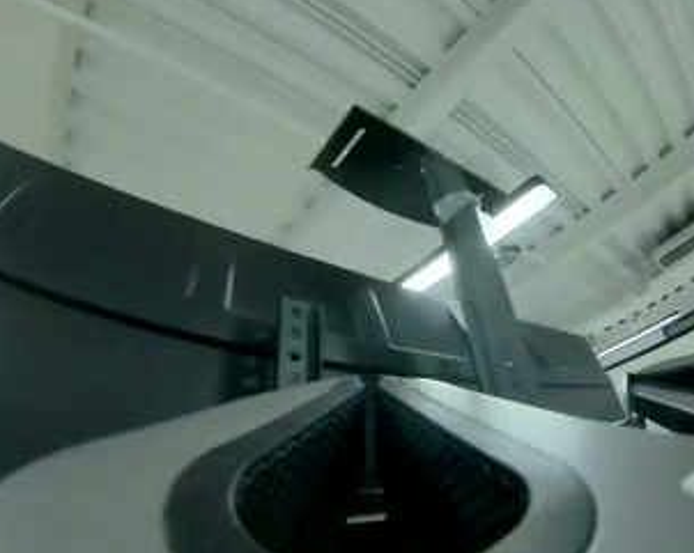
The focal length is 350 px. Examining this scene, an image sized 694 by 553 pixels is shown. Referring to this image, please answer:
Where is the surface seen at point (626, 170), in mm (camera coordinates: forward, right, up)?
(1860, 1887, 641)

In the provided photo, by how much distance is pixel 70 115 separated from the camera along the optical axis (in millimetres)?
1395

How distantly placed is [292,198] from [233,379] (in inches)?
72.20

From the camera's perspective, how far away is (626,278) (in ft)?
10.003

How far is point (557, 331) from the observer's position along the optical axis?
0.605 m

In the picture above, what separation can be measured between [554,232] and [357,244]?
156.9cm

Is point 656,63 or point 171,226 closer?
point 171,226

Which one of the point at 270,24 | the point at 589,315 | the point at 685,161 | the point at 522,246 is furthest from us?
the point at 589,315

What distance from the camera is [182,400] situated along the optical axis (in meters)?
0.208

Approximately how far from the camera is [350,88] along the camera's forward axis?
54.87 inches

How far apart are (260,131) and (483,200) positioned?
1.414m

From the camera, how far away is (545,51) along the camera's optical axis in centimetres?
120.8

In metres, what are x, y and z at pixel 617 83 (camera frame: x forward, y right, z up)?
(1.322, 1.413, 0.947)

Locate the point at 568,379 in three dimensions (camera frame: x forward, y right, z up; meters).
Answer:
(0.488, 0.341, -0.173)

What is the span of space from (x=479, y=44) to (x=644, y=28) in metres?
0.956

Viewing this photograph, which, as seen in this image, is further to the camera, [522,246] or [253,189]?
[522,246]

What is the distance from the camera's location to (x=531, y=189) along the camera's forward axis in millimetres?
1376

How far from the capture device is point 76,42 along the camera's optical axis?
105.6 centimetres

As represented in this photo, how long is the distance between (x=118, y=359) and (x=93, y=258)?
7.8cm

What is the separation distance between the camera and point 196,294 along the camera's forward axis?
25.5 cm

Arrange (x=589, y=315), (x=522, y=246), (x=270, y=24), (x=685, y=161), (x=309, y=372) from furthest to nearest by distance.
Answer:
(x=589, y=315), (x=522, y=246), (x=685, y=161), (x=270, y=24), (x=309, y=372)

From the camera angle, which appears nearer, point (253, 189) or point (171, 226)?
point (171, 226)

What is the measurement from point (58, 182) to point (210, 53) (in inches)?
52.81
